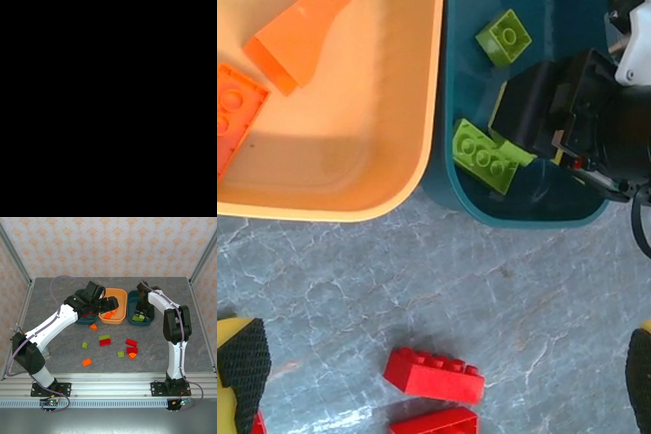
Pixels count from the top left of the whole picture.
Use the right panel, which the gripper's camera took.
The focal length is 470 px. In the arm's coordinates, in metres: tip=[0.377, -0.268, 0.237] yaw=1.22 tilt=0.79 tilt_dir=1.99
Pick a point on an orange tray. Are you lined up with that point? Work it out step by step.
Orange tray: at (424, 121)
Where the gripper would land if lowered vertically: (234, 252)
Offset right in the picture ≈ 0.093 m
Offset up in the picture ≈ 0.075 m
Picture right, in the arm's axes = (cos(yaw), sin(yaw)) = (cos(1.22), sin(1.22)) = (0.344, 0.939)
Picture up, in the arm's axes = (-sin(yaw), cos(yaw)) = (-0.939, 0.344)
Move = offset right · picture right + offset up · picture up = 0.093 · (0.344, 0.939) + 0.075 · (-0.939, 0.344) = (-0.038, 0.113) m
Goal = tip + move = (0.377, -0.268) + (-0.038, 0.113) = (0.339, -0.155) m
Length of the move = √((-0.038)² + 0.113²) = 0.119 m
Lined up (within 0.02 m)? 0.119 ≥ 0.02, so no
